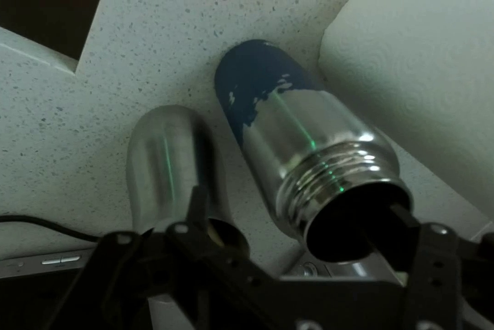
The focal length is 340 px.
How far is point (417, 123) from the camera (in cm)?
21.1
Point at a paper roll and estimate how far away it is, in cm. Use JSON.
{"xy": [416, 57], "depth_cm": 21.0}
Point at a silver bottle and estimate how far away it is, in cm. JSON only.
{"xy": [175, 163], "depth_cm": 24.5}
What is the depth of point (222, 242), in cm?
23.0
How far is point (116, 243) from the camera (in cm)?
10.7
